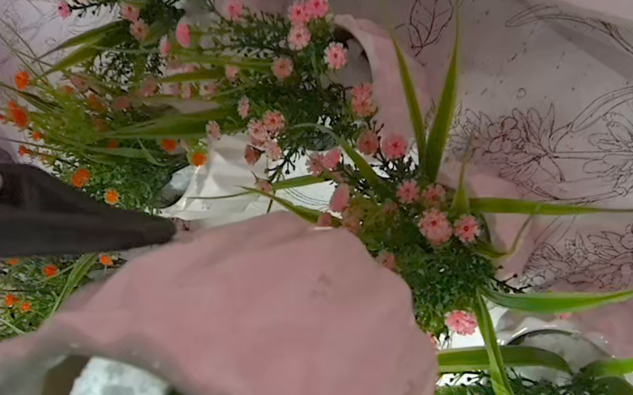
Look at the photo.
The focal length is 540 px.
Operator: From where the camera is, is the spot at pixel (202,198) the more distant one compared to the spot at pixel (611,119)?
a) Yes
b) No
Robot: a
Operator: Which is the more distant of the spot at pixel (538,27) and the spot at pixel (568,359)?
a) the spot at pixel (568,359)
b) the spot at pixel (538,27)
Robot: b
Operator: camera to the spot at pixel (378,158) distance pls
a) 0.249 m
b) 0.386 m
c) 0.103 m
d) 0.160 m
Robot: a
Operator: The spot at pixel (313,363) — depth?
a) 0.178 m
b) 0.102 m
Robot: b
Operator: Calculate the distance from the spot at pixel (538,27) to the spot at pixel (202,198).
a) 0.249 m
b) 1.169 m
c) 0.539 m
Robot: a
Operator: Kindly provide the distance between the spot at pixel (611,119) and the spot at pixel (331,36).
a) 0.182 m
b) 0.095 m
Robot: a
Operator: i need the depth for the spot at pixel (331,36)
a) 0.127 m
b) 0.275 m
Robot: b
